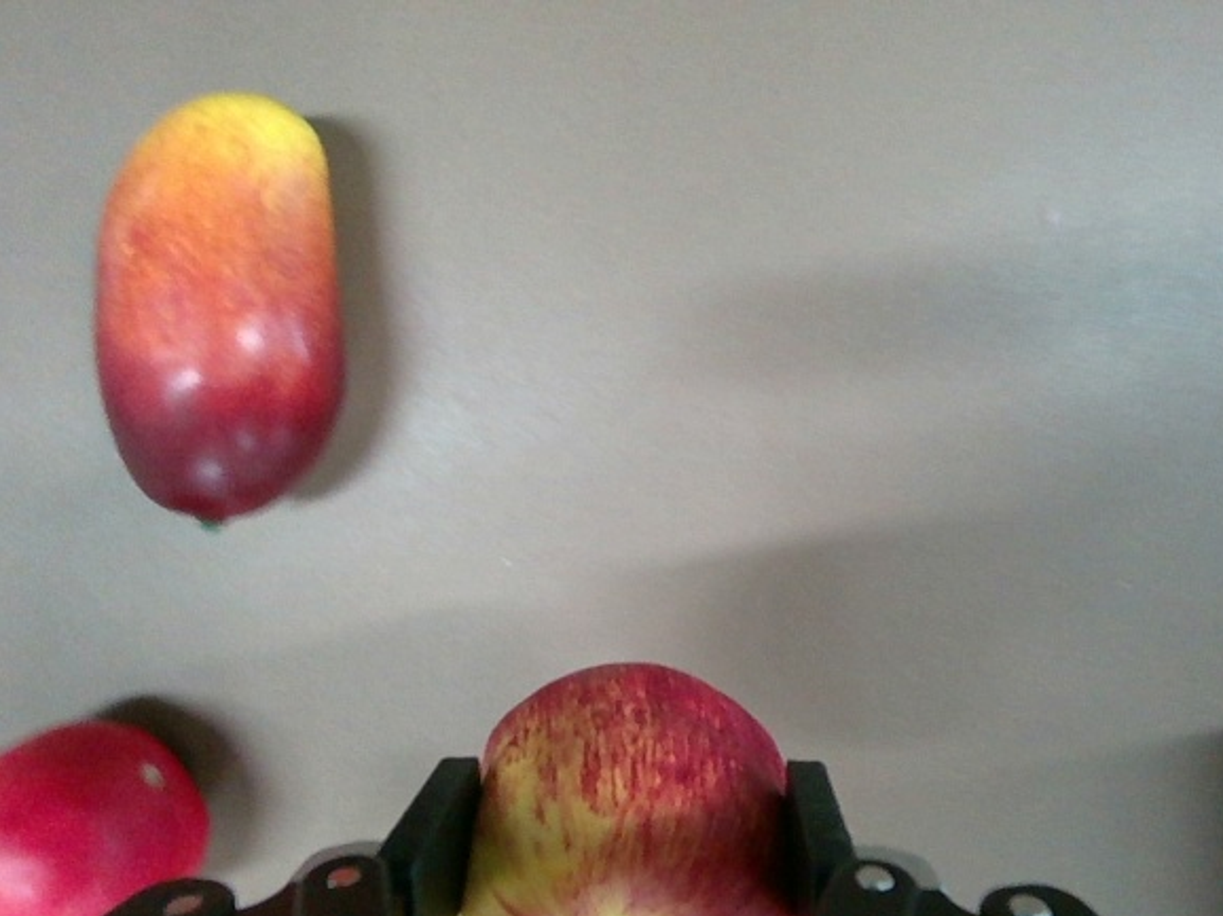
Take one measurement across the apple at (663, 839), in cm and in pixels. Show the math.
Actual size ≈ 5.2 cm
Edge pixels: (475, 839), (781, 839)
Size in pixels = 781 - 475 = 306 px
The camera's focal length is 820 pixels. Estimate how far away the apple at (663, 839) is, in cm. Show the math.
Distance from the camera = focal length · actual size / size in pixels = 820 · 5.2 / 306 = 13.9 cm
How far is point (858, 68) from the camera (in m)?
0.25
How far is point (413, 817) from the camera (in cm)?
13.5
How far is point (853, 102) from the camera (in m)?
0.25
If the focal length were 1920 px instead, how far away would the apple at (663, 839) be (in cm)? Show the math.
Distance from the camera = focal length · actual size / size in pixels = 1920 · 5.2 / 306 = 32.6 cm
